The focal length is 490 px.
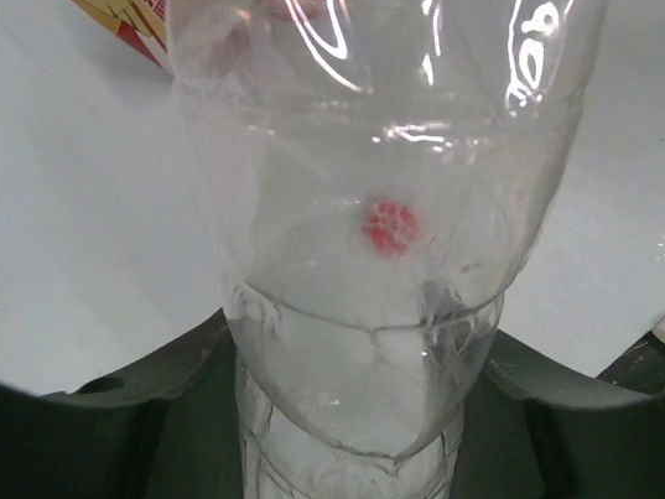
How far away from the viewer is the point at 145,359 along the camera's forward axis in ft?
0.30

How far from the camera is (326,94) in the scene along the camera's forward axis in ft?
1.04

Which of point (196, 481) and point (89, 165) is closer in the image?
point (196, 481)

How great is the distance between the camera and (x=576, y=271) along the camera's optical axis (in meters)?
0.27

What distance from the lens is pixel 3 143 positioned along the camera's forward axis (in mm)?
408

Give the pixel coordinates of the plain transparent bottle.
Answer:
[363,160]

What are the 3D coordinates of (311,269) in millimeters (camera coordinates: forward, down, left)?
(313, 13, 13)

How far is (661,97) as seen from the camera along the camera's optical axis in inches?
10.27

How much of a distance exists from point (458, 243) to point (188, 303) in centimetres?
18.7

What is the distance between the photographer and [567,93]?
279mm

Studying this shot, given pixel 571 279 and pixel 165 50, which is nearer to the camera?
pixel 571 279

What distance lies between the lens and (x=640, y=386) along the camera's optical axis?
9.93 inches

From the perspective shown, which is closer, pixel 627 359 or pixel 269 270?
pixel 627 359

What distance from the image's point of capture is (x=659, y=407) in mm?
40

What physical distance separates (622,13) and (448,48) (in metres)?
0.10

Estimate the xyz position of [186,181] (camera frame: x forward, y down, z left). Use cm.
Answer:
(35.0, -4.9, 10.4)

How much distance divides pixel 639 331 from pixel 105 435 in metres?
0.28
